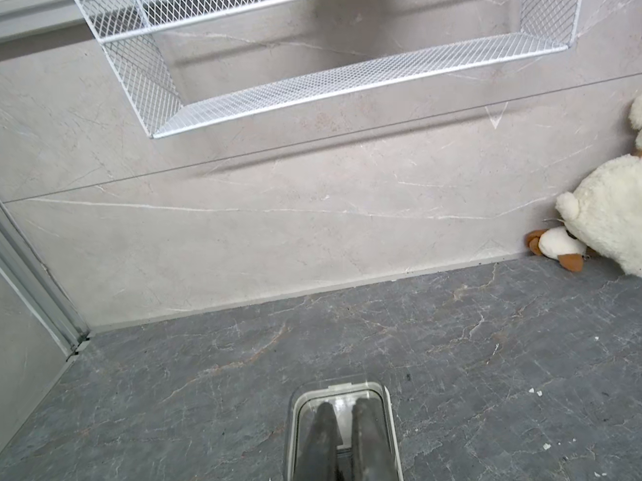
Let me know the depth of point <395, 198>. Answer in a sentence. Point <395, 198> has a depth from the camera of 498 millimeters.
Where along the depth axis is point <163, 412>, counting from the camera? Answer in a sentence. The distance from the camera to point <163, 412> is 424 millimeters.
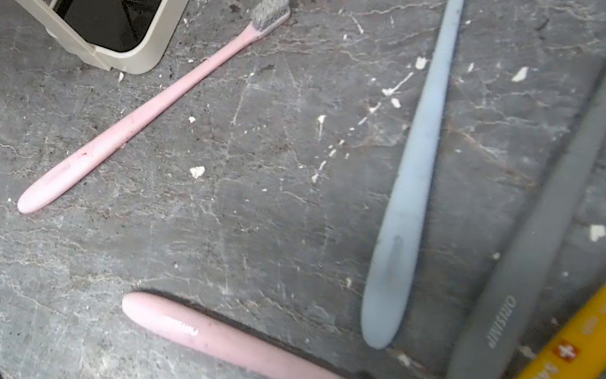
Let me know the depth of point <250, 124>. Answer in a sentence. Point <250, 124> has a depth from the camera of 211 millimeters.
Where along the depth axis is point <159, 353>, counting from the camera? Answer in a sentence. The distance from the camera to point <159, 353> is 193 millimeters.
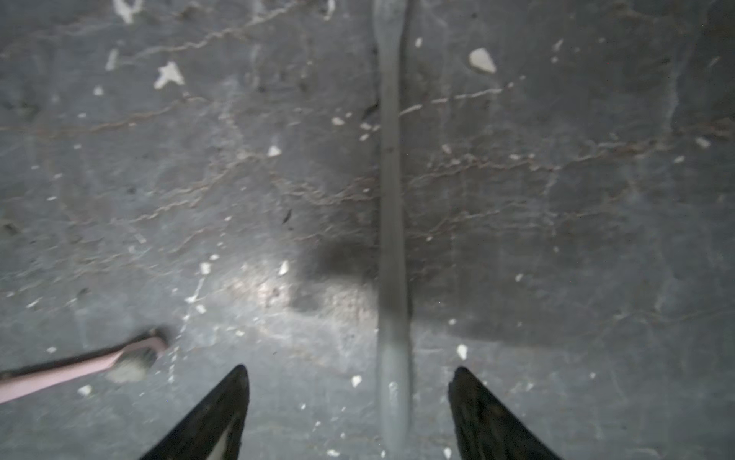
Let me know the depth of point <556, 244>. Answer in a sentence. Point <556, 244> has a depth from the camera of 96 millimeters.
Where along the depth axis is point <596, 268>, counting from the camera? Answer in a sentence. The distance from the camera to point <596, 268> is 97 millimeters.
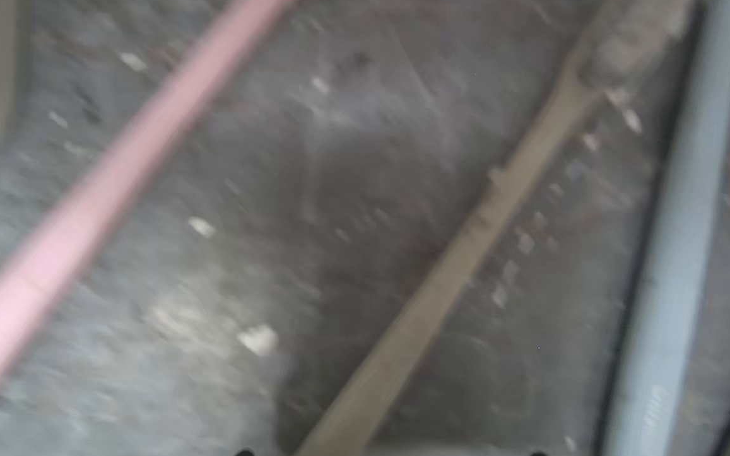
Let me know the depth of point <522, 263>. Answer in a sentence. Point <522, 263> has a depth from the camera of 97 millimeters.
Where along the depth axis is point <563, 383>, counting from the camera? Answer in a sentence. The distance from the camera to point <563, 383> is 104 millimeters.
